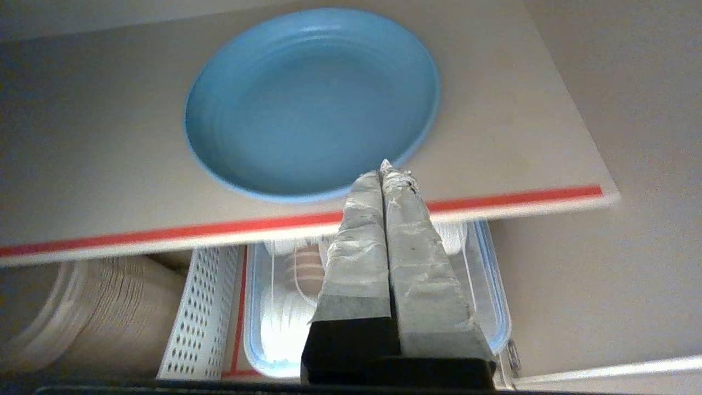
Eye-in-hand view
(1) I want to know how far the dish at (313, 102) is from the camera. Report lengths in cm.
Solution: 30.6 centimeters
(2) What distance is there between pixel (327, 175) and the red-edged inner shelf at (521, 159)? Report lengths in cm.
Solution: 14.1 centimeters
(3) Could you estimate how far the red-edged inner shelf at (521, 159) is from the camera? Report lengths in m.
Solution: 0.253 meters
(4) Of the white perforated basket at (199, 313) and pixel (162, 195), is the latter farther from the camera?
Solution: no
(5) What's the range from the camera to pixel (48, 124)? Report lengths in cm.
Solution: 32.4 centimeters
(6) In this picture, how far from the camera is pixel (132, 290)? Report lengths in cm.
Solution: 41.4 centimeters
